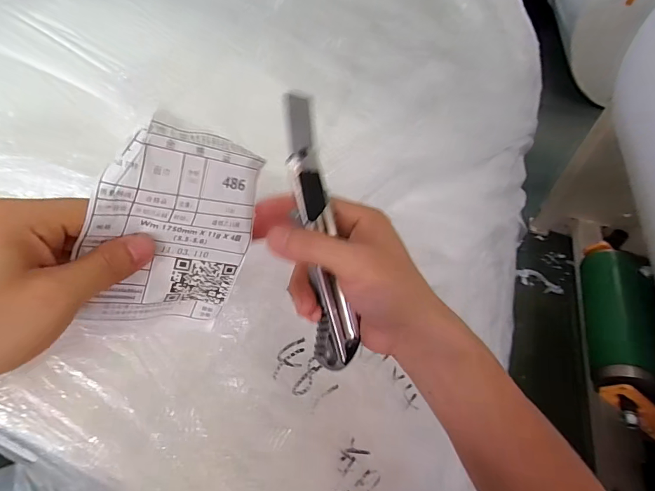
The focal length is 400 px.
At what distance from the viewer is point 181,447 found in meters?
0.26

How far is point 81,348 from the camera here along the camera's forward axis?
25.1 cm

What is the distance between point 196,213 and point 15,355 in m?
0.11

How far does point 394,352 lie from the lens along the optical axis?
26.8 centimetres

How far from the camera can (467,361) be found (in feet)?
0.85

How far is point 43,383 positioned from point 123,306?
0.215 feet

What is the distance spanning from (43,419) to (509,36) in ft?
4.18

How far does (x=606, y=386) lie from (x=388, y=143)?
3.087ft

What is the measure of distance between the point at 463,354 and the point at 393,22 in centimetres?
55.9

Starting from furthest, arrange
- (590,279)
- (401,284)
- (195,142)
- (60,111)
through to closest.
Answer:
(590,279) > (60,111) > (401,284) > (195,142)

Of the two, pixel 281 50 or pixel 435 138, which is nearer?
pixel 281 50

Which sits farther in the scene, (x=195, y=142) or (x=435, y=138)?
(x=435, y=138)

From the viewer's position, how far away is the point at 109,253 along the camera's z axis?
209mm

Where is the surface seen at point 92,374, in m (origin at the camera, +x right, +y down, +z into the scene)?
(-0.147, 0.080, 0.249)

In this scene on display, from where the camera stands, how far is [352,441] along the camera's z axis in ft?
1.14

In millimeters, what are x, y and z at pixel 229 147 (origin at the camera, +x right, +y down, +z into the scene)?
(-58, -58, 238)

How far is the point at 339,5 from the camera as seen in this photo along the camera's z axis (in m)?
0.60

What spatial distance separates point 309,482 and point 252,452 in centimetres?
5.5

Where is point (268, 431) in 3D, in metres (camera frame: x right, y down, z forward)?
(-0.043, 0.135, 0.293)

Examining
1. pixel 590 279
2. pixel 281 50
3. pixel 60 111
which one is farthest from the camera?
pixel 590 279

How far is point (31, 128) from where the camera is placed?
1.032 ft

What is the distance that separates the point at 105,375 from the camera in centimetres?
25.2
